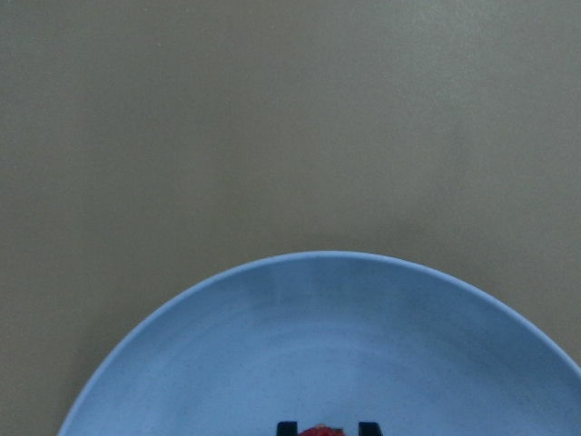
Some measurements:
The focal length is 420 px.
[request] depth of the spot at (127, 224)
Report lengths in inches. Roughly is fine.
[reply] 8 in
[request] 3.7 in: is the spot at (63, 163) farther than that from the camera? True or false?
[reply] true
[request] 3.7 in — is the spot at (442, 222) closer than that to the camera? True or false?
[reply] false
[request] ok so the spot at (506, 176) and the spot at (117, 358), which one is further away from the camera in this shot
[reply] the spot at (506, 176)
[request] Between the spot at (506, 176) and the spot at (561, 87), what's the distance, in inches? Roughly is fine.
[reply] 2 in
[request] Give me the depth of the spot at (561, 87). Report lengths in inches. Roughly is fine.
[reply] 8 in
[request] Find the distance between the spot at (12, 354) and the camera. Report lengths in inches. Roughly is fine.
[reply] 8 in
